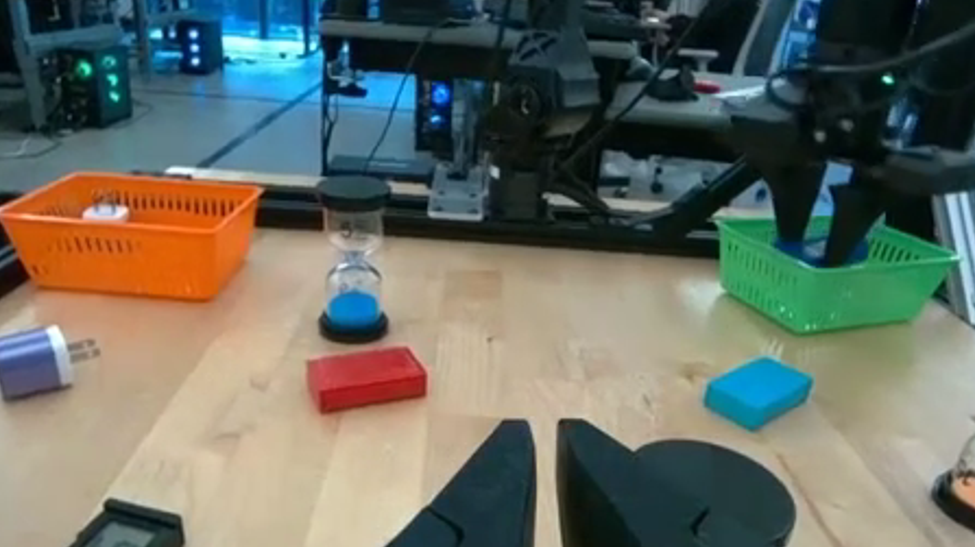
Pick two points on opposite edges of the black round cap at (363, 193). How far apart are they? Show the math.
True size ≈ 4.1 cm
Edge pixels: (319, 193), (389, 193)
Size in pixels = 389 - 319 = 70 px
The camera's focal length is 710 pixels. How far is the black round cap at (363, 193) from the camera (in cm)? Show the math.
Distance = focal length × true size / size in pixels = 710 × 4.1 / 70 = 41.6 cm
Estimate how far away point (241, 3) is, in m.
4.313
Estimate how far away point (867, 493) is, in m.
0.355
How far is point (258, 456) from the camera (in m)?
0.346
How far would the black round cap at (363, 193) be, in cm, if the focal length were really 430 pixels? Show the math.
Distance = focal length × true size / size in pixels = 430 × 4.1 / 70 = 25.2 cm
